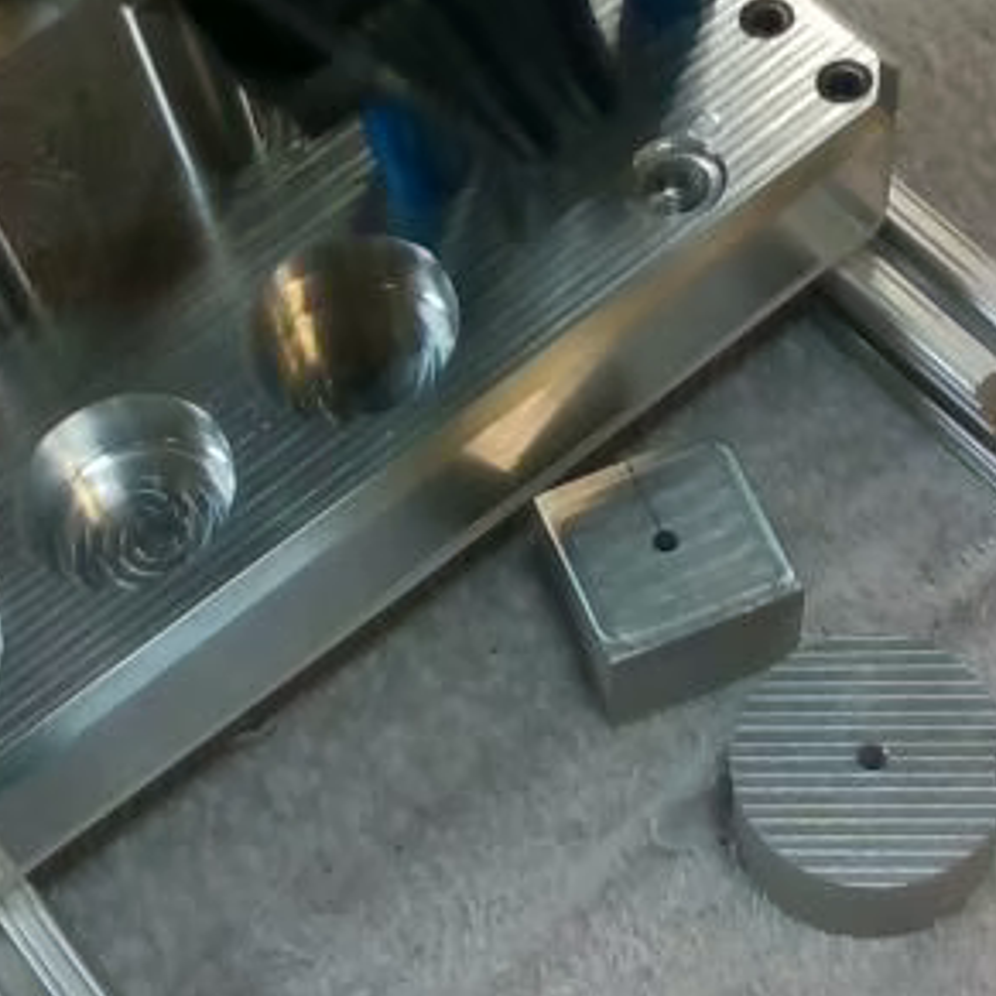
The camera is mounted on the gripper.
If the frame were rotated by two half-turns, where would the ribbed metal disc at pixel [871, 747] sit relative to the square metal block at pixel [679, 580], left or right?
right
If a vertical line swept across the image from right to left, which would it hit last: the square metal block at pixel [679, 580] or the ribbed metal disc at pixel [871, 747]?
the square metal block
